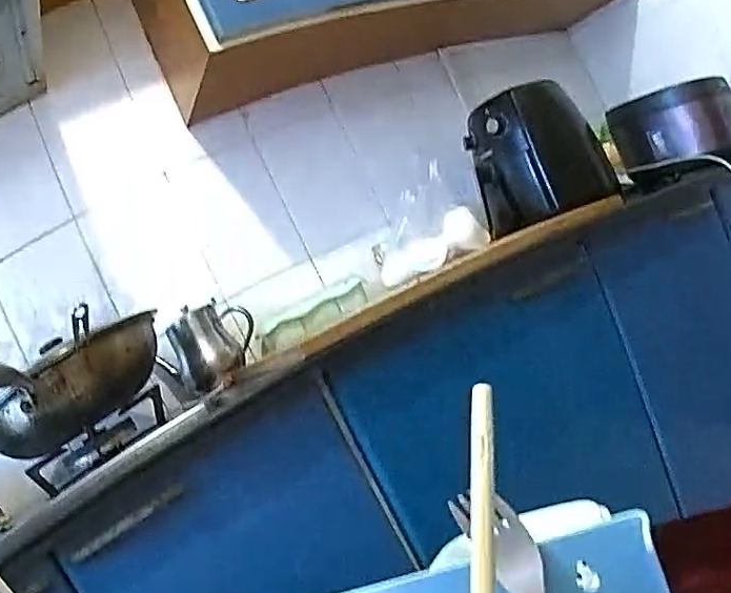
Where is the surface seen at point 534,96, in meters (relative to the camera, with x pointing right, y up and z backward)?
(0.310, 0.412, -1.213)

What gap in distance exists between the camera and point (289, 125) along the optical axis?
4.548 feet

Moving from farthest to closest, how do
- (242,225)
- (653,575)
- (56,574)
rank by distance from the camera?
(242,225) → (56,574) → (653,575)

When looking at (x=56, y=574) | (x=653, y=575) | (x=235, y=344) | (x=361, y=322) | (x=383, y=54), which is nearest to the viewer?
(x=653, y=575)

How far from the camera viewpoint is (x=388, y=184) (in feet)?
4.747

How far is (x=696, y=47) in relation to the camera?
4.649ft

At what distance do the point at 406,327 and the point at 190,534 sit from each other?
371 mm

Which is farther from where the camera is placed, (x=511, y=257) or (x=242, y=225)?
(x=242, y=225)

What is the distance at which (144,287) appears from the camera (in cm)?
121.9

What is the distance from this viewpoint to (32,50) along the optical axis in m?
1.066

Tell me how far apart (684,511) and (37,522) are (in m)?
1.006

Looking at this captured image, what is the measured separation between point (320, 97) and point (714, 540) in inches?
49.49

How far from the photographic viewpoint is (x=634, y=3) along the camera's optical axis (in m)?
1.518

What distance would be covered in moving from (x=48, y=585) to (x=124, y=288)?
679mm

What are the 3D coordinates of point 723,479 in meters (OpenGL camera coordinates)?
(0.663, -0.314, -1.029)

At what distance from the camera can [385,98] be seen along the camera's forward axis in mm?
1483

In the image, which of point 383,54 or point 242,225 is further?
point 383,54

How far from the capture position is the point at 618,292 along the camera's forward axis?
3.231ft

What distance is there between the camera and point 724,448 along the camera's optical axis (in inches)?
41.01

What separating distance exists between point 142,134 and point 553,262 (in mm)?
864

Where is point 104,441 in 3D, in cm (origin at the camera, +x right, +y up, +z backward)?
(-39.1, -18.8, -88.8)

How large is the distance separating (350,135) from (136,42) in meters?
0.536

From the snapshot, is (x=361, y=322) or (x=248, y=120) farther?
(x=248, y=120)
